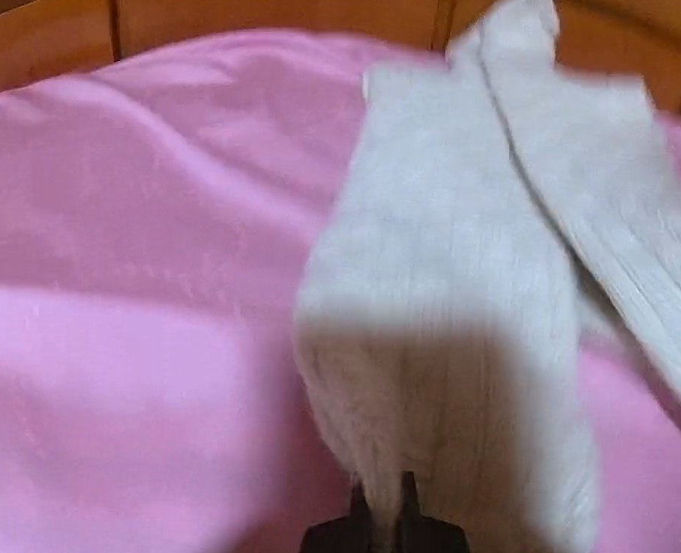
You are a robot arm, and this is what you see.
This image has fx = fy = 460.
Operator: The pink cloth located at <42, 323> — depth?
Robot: Its depth is about 0.186 m.
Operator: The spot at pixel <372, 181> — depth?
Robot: Its depth is about 0.256 m.
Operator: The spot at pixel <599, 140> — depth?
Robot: Its depth is about 0.285 m.
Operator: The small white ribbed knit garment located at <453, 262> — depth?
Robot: Its depth is about 0.199 m.
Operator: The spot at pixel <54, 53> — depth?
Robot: Its depth is about 0.480 m.
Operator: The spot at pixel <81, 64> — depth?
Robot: Its depth is about 0.500 m.
